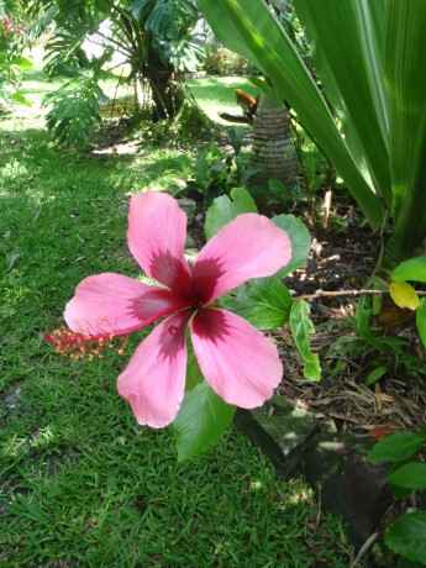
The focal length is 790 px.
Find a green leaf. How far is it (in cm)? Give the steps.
Position in the image: (303, 338)
Edge pixels: (296, 300), (314, 379)
Apparent span = sqrt((314 - 296)^2 + (379 - 300)^2) = 81 px
Actual span ≈ 5.7 cm
Depth = focal length * actual span / apparent span = 790 * 5.7 / 81 = 55.6 cm
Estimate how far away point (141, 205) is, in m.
0.510
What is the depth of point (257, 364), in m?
0.486
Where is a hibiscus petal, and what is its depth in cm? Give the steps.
Position in the image: (117, 305)
Edge pixels: (66, 309), (184, 299)
Apparent span = sqrt((184 - 66)^2 + (309 - 299)^2) = 118 px
Actual span ≈ 7.9 cm
Depth = focal length * actual span / apparent span = 790 * 7.9 / 118 = 52.9 cm
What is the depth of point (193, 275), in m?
0.534
